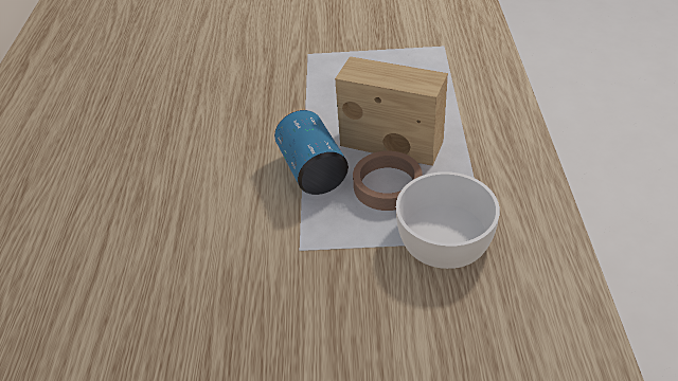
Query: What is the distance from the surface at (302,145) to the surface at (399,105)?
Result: 14.4 cm
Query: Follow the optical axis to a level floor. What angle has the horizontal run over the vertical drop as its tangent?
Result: 45 degrees
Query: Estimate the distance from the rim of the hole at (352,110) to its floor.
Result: 1.8 cm
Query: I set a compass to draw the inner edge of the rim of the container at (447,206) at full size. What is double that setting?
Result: 11.9 cm
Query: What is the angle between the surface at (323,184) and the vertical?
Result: 0 degrees
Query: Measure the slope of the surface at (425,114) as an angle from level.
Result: 89 degrees
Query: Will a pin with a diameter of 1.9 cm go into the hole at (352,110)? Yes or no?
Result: Yes
